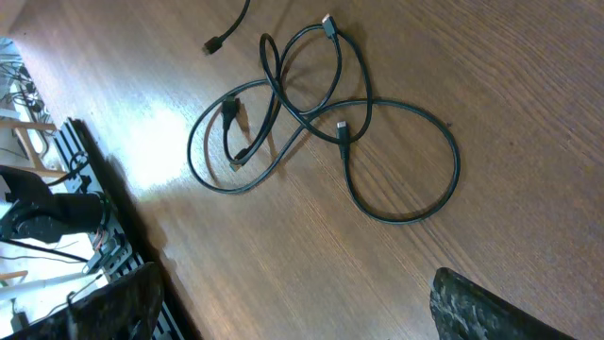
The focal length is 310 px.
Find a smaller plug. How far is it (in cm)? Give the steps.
Pixel: (229, 109)
Edges: (229, 96), (229, 127)
Size in pixels = 127 - 96 = 31 px
Actual size ~ 4.3 cm
Distance = focal length * actual size / size in pixels = 310 * 4.3 / 31 = 43.0 cm
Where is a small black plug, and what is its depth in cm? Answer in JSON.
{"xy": [212, 45], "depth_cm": 45.8}
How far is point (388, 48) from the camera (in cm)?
36.0
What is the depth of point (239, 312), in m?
0.41
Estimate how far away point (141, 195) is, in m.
0.50
